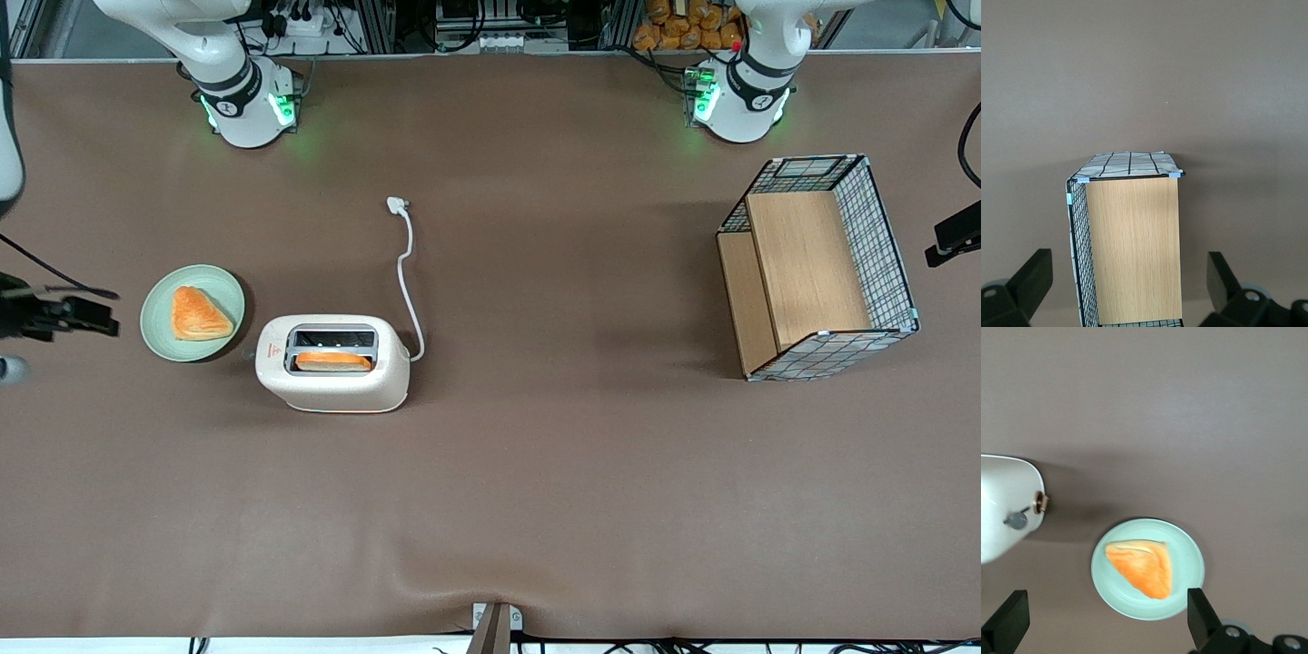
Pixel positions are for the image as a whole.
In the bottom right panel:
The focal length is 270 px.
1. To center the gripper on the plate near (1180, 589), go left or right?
right
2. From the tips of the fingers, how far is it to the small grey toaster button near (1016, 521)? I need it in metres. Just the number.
0.235
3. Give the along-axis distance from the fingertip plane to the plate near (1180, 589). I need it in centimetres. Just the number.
32.8
